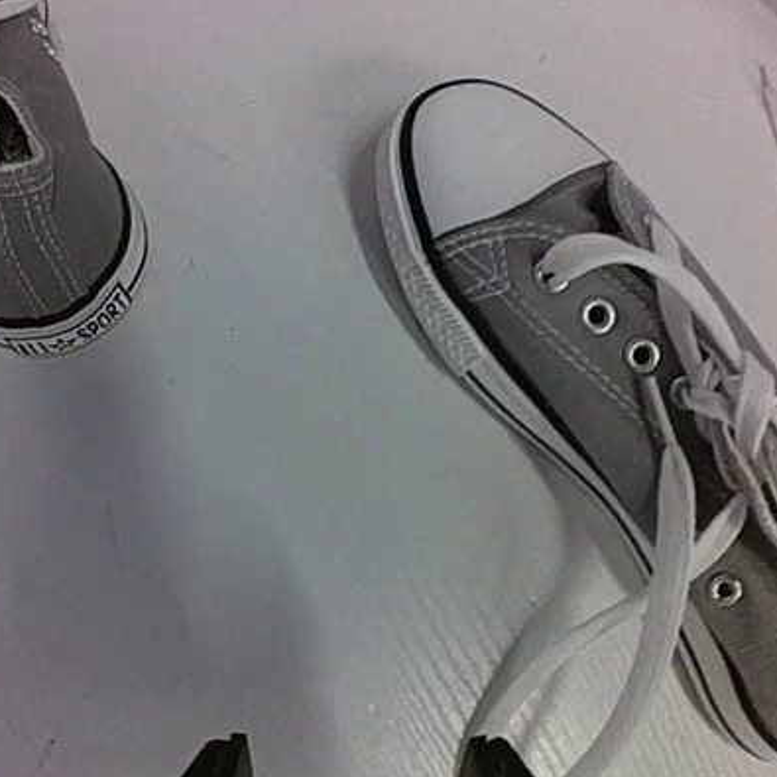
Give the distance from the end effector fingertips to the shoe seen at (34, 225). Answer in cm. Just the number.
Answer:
13.4
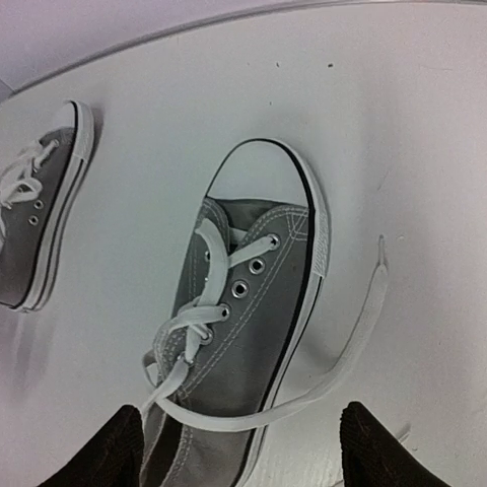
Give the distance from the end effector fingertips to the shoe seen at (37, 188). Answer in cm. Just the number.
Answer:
29.9
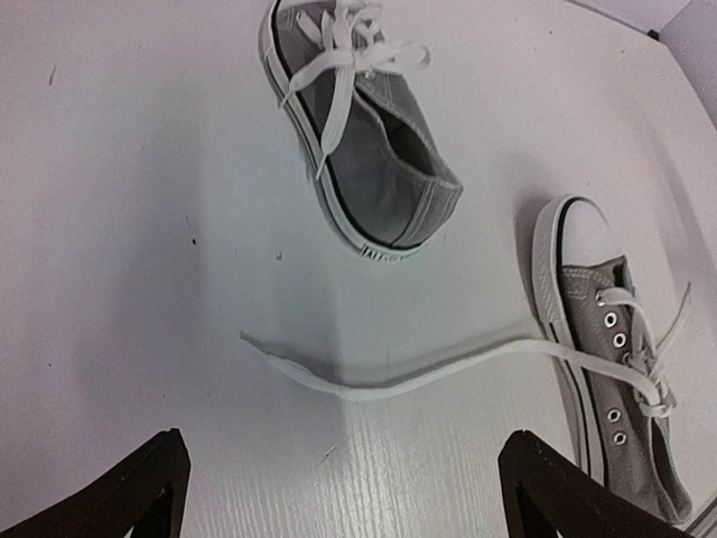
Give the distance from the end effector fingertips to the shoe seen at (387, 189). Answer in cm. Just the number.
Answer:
13.9
